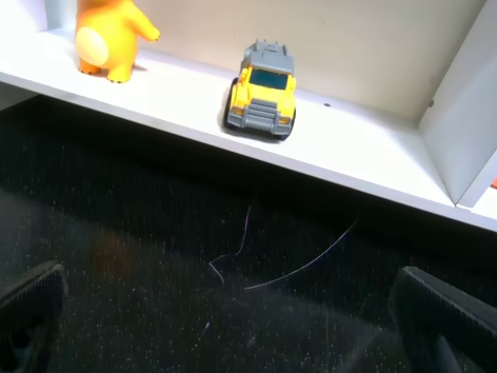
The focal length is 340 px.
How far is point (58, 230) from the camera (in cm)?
31.0
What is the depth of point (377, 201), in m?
0.424
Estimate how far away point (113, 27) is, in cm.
34.2
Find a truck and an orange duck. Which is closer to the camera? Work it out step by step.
Truck: pixel (263, 91), depth ≈ 29.1 cm
Orange duck: pixel (112, 37), depth ≈ 34.4 cm
Depths: 29.1 < 34.4
Answer: truck
